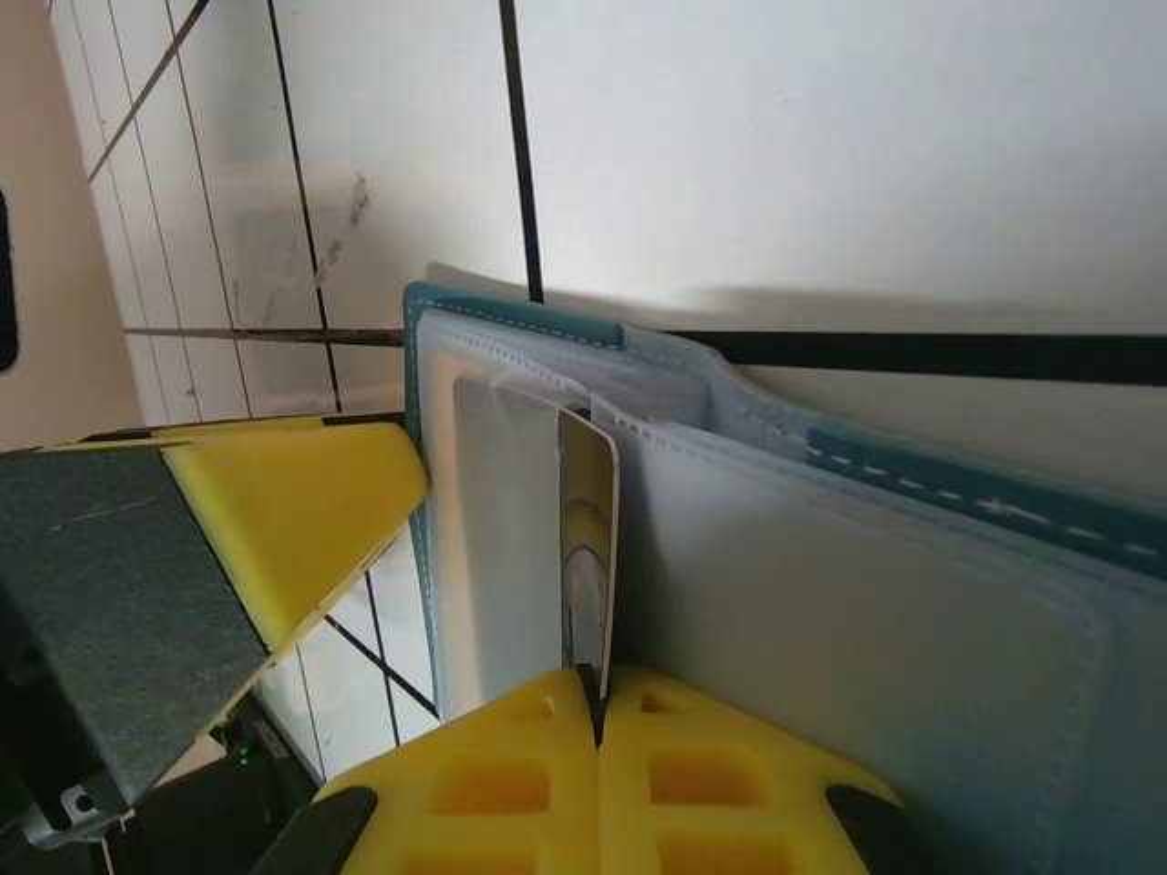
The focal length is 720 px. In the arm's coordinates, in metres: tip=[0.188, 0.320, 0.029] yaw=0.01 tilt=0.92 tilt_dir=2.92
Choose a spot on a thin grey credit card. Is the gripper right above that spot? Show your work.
Thin grey credit card: pixel (588, 547)
Where the gripper would land: (702, 658)
Offset right in the image: about -0.008 m
Offset up in the image: about 0.019 m
Image right, in the arm's axes = (cos(yaw), sin(yaw)) = (cos(0.01), sin(0.01)) = (1.000, 0.010)
Image up, in the arm's axes = (-sin(yaw), cos(yaw)) = (-0.010, 1.000)
Move = offset right * image right + offset up * image up = -0.008 * (1.000, 0.010) + 0.019 * (-0.010, 1.000) = (-0.008, 0.019) m
New position = tip + move = (0.188, 0.320) + (-0.008, 0.019) = (0.180, 0.339) m
Length of the move = sqrt((-0.008)^2 + 0.019^2) = 0.021 m
Lined up (within 0.02 m)? 0.021 >= 0.02, so no
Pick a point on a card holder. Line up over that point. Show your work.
Card holder: pixel (876, 600)
Where the gripper would land: (702, 658)
Offset right in the image: about 0.031 m
Offset up in the image: about 0.027 m
Image right, in the arm's axes = (cos(yaw), sin(yaw)) = (cos(0.01), sin(0.01)) = (1.000, 0.010)
Image up, in the arm's axes = (-sin(yaw), cos(yaw)) = (-0.010, 1.000)
Move = offset right * image right + offset up * image up = 0.031 * (1.000, 0.010) + 0.027 * (-0.010, 1.000) = (0.031, 0.027) m
New position = tip + move = (0.188, 0.320) + (0.031, 0.027) = (0.219, 0.347) m
Length of the move = sqrt(0.031^2 + 0.027^2) = 0.041 m
Lined up before the move (within 0.02 m)? 0.041 >= 0.02, so no
